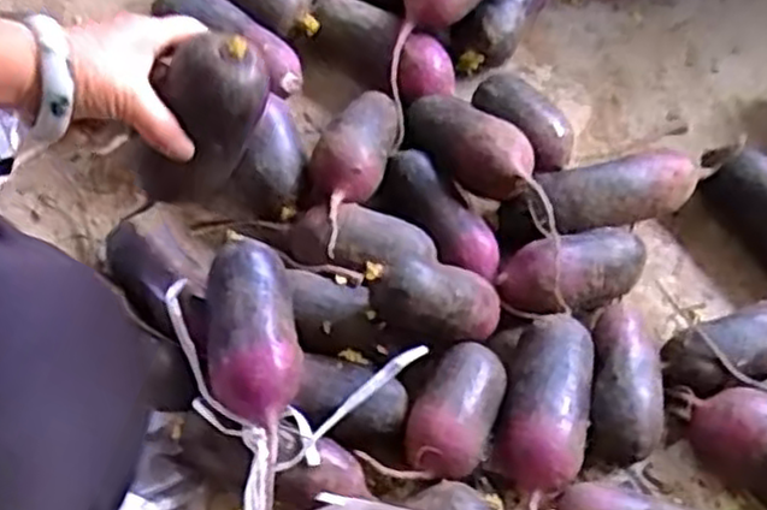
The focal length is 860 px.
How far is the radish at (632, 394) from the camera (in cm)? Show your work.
Endpoints: (624, 302), (621, 468)
True span ≈ 12.3 cm
Span in the image = √((624 − 621)² + (468 − 302)²) = 166 px
Distance = focal length × true span ÷ span in the image = 860 × 12.3 ÷ 166 = 63.7 cm
